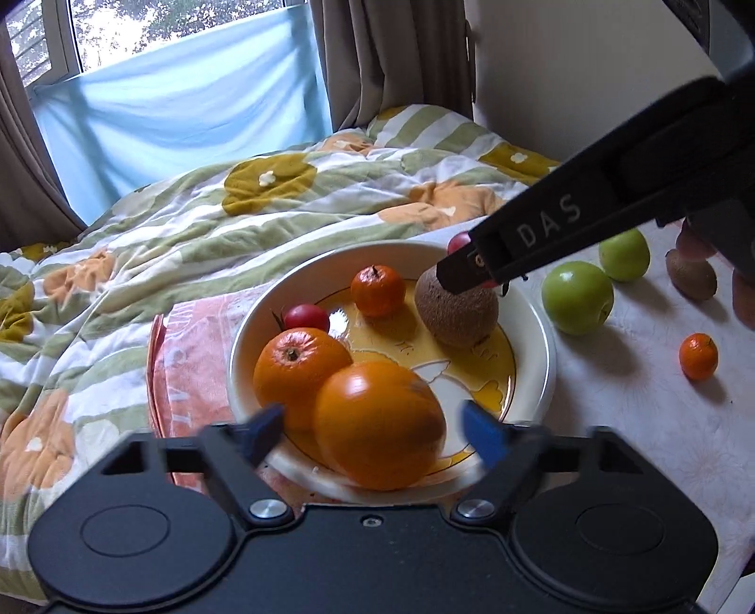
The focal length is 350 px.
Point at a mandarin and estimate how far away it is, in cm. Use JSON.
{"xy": [377, 291], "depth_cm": 23.9}
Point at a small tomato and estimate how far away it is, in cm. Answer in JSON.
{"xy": [307, 318], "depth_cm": 22.9}
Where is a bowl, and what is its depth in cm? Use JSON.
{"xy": [538, 325], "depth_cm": 20.1}
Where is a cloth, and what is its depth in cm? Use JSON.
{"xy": [613, 402], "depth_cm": 19.0}
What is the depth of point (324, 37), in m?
0.903
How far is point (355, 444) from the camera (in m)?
0.122
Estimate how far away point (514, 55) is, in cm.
91.6
